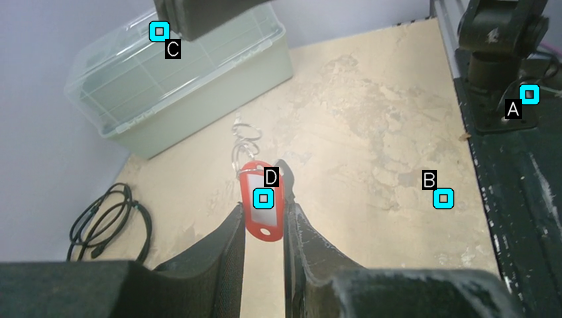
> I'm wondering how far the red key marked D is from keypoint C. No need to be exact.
50 cm
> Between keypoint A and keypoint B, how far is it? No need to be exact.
21 cm
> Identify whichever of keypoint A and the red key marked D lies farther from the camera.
Keypoint A
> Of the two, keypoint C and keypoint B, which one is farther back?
Keypoint C
